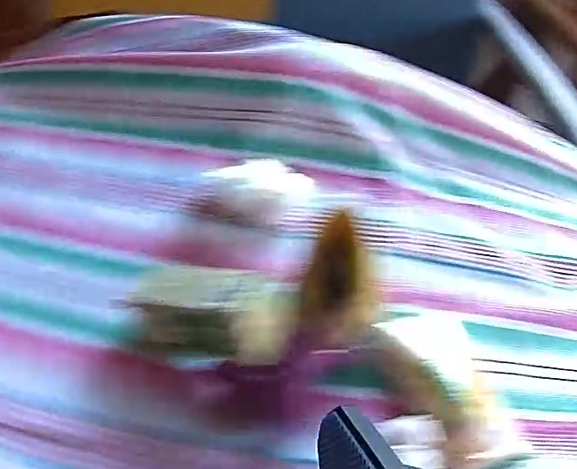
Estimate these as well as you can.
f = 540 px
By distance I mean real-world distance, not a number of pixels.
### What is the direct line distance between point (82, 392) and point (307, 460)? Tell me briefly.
approx 4.5 inches

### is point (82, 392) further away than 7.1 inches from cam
yes

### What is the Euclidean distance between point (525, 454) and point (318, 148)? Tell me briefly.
10.0 inches

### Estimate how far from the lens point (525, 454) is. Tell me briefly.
10.4 inches from the camera.

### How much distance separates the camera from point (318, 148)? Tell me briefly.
Around 15.9 inches.

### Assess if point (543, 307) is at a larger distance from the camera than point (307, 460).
yes

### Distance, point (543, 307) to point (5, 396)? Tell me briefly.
I'd say 13.4 inches.

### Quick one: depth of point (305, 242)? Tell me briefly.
I'd say 13.8 inches.

